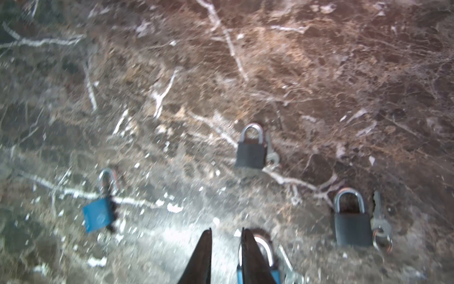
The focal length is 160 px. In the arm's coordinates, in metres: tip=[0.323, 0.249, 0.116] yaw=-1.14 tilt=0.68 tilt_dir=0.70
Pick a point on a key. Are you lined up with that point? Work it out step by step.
Key: pixel (287, 265)
Going straight down, the gripper lands at: (240, 208)
Offset right in the picture: about 0.050 m
Offset up in the picture: about -0.055 m
Picture right, in the arm's axes = (cos(yaw), sin(yaw)) = (cos(-1.14), sin(-1.14)) = (0.418, -0.909)
Picture up, in the arm's axes = (-sin(yaw), cos(yaw)) = (0.909, 0.418)
Move = offset right * picture right + offset up * picture up = 0.050 * (0.418, -0.909) + (-0.055) * (0.909, 0.418) = (-0.029, -0.068) m
Target = tip + move = (0.323, 0.249) + (-0.029, -0.068) = (0.294, 0.181) m
Length of the move = sqrt((-0.029)^2 + (-0.068)^2) = 0.074 m
Lined up (within 0.02 m)? 0.074 >= 0.02, so no
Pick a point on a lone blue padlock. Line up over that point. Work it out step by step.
Lone blue padlock: pixel (98, 216)
Going straight down, the gripper lands at: (240, 208)
Offset right in the picture: about -0.190 m
Offset up in the picture: about -0.013 m
Picture right, in the arm's axes = (cos(yaw), sin(yaw)) = (cos(-1.14), sin(-1.14)) = (0.418, -0.909)
Picture up, in the arm's axes = (-sin(yaw), cos(yaw)) = (0.909, 0.418)
Move = offset right * picture right + offset up * picture up = -0.190 * (0.418, -0.909) + (-0.013) * (0.909, 0.418) = (-0.091, 0.167) m
Target = tip + move = (0.323, 0.249) + (-0.091, 0.167) = (0.232, 0.416) m
Length of the move = sqrt((-0.091)^2 + 0.167^2) = 0.190 m
Lined up already (within 0.02 m)? 0.190 >= 0.02, so no
